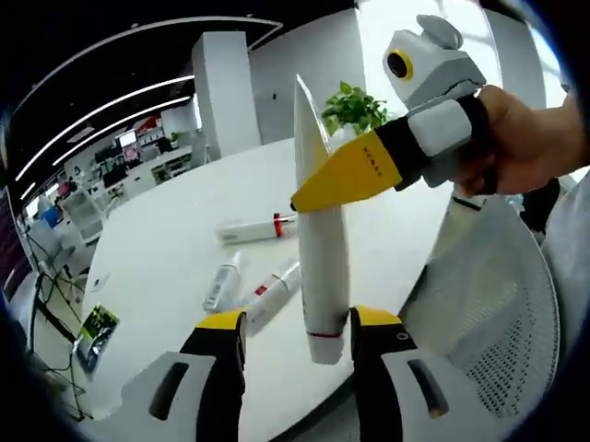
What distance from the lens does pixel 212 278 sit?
0.296 metres

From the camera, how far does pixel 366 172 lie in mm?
76

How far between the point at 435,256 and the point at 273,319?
0.925ft

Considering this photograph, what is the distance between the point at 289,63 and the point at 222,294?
11.085 ft

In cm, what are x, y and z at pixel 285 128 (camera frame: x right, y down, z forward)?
(-23.0, -159.8, 309.0)

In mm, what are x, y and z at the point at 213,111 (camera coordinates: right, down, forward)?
(-1185, -1526, 2227)

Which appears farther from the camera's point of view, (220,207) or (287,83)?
(287,83)

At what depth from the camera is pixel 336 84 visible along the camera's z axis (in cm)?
211.1

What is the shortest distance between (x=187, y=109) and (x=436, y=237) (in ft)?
21.525

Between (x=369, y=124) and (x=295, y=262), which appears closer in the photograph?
(x=295, y=262)

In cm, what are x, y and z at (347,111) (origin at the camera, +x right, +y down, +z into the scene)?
(25.9, -58.8, 90.9)

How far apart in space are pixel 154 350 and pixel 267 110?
3.716 metres

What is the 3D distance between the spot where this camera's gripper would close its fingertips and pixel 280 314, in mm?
131

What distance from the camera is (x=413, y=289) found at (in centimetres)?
23.5

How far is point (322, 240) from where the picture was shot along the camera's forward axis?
0.323 feet

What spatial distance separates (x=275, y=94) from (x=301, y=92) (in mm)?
3514

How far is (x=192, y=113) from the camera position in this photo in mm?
4689

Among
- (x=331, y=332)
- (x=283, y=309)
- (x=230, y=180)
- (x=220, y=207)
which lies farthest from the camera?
(x=230, y=180)

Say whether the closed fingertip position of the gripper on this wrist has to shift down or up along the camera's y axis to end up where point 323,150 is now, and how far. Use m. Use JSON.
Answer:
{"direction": "up", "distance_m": 0.084}

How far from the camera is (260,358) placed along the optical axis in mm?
181

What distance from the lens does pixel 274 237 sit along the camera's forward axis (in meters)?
0.369

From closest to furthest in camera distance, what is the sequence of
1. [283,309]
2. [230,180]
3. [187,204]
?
[283,309], [187,204], [230,180]

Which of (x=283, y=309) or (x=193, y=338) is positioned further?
(x=283, y=309)

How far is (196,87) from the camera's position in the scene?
86.79 inches

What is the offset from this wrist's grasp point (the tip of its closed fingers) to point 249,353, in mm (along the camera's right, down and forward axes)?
(-55, 104, 63)

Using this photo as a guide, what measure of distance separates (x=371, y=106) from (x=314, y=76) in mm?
1989

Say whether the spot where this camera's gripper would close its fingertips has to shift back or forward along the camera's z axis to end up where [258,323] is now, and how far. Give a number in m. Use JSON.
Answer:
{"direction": "forward", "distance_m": 0.099}
